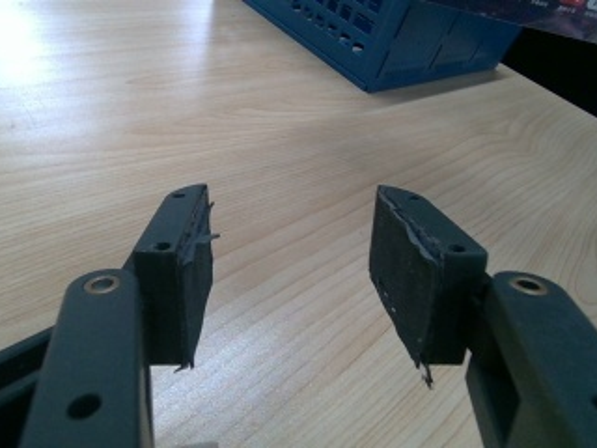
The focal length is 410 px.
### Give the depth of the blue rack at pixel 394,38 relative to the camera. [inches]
13.4 in

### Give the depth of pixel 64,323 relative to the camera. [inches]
2.4 in

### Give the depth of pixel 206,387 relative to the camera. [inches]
6.0 in

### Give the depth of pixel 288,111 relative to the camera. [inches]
12.2 in

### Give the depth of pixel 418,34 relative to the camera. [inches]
14.1 in

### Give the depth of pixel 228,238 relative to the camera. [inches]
8.1 in

